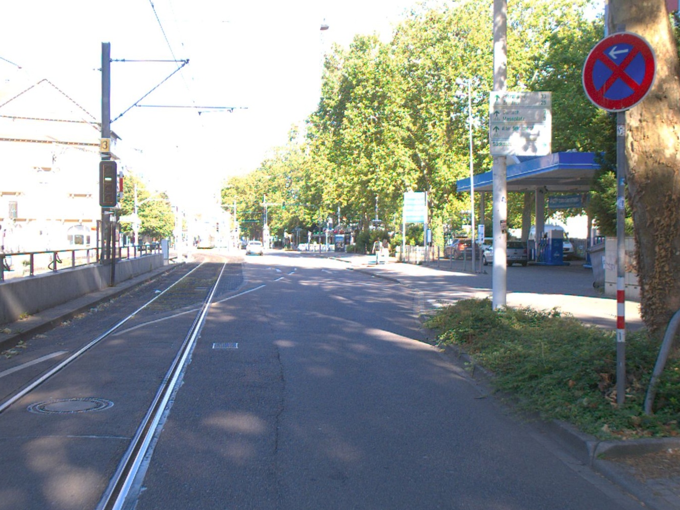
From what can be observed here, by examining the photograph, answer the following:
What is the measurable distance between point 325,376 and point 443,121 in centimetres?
5491

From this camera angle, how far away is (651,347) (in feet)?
23.6

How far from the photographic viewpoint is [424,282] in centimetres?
3124

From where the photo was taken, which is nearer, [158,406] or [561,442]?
[561,442]

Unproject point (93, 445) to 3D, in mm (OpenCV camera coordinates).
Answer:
(-1860, 1378, 6115)

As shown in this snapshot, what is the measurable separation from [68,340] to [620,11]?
9.21 metres

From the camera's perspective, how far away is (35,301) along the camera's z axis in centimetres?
1479

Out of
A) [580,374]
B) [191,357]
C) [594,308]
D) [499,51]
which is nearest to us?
[580,374]

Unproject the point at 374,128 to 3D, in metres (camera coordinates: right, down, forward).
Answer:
(3.23, -11.44, 77.90)

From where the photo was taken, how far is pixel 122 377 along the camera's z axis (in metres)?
9.16

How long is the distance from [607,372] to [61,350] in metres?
7.72

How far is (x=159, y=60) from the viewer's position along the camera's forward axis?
79.3 feet

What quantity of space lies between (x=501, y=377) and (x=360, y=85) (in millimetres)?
56672

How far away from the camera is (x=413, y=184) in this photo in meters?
66.2

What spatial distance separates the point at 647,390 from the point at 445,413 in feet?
5.93

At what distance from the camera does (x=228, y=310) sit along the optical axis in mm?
18493

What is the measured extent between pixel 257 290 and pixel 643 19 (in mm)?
18992

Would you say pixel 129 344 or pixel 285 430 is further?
pixel 129 344

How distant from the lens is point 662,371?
6.32 metres

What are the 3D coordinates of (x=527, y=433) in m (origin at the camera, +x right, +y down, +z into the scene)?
(1.58, 1.43, 7.00)

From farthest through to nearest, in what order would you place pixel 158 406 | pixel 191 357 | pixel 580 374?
pixel 191 357 > pixel 158 406 > pixel 580 374

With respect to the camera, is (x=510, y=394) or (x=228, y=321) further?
(x=228, y=321)

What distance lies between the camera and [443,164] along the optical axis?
66424 mm
